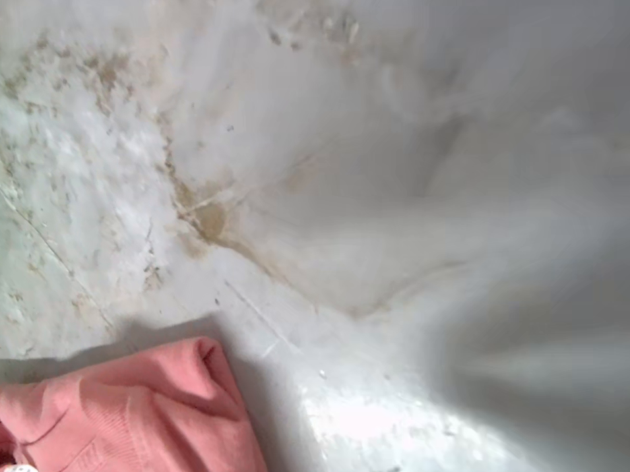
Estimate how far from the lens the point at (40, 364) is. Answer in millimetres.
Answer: 220 millimetres.
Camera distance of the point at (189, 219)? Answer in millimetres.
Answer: 139 millimetres.
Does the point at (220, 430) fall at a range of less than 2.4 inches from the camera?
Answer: No.
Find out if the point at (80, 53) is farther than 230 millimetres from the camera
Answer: No.
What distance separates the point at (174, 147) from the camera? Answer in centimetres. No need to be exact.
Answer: 13 centimetres.
